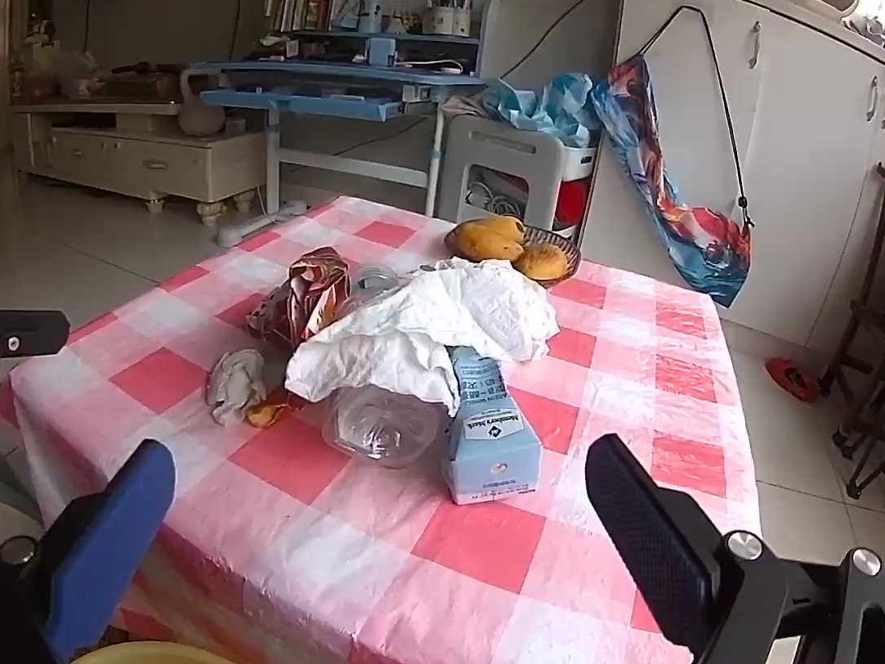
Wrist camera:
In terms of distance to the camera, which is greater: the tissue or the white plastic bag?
The more distant is the tissue.
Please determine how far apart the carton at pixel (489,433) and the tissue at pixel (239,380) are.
About 16.8cm, straight-line.
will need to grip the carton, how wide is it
Something like 4.1cm.
